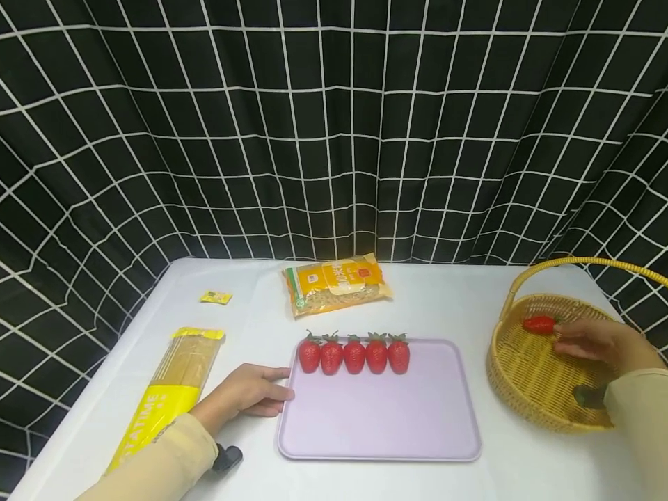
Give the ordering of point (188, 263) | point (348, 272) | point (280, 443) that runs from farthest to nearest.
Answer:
1. point (188, 263)
2. point (348, 272)
3. point (280, 443)

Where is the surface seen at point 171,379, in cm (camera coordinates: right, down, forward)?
(-26.3, 23.3, 56.9)

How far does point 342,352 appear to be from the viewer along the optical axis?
58.9 cm

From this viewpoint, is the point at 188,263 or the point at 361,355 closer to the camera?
the point at 361,355

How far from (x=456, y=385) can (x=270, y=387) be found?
0.305 m

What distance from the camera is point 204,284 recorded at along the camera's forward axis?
0.760m

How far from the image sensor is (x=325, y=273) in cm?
72.7

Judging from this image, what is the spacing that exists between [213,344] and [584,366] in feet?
2.195

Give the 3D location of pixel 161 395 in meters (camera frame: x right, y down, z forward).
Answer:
(-0.266, 0.249, 0.543)

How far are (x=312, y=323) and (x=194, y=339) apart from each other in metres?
0.212

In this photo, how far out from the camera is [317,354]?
1.936ft

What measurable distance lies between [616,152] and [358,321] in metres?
0.597

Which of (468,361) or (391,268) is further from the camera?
(391,268)

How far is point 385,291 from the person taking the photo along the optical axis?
2.309 feet

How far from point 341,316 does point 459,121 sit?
454 mm

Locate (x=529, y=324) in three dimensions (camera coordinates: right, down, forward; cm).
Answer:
(38.5, 16.1, 61.7)

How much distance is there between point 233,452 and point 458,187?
61.0 centimetres

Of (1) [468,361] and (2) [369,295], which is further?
(2) [369,295]

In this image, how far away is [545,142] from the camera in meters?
0.582

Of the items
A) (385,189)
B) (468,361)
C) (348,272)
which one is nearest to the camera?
(468,361)

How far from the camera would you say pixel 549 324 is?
607 mm

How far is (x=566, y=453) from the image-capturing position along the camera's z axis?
1.452 ft

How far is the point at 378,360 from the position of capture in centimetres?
57.7
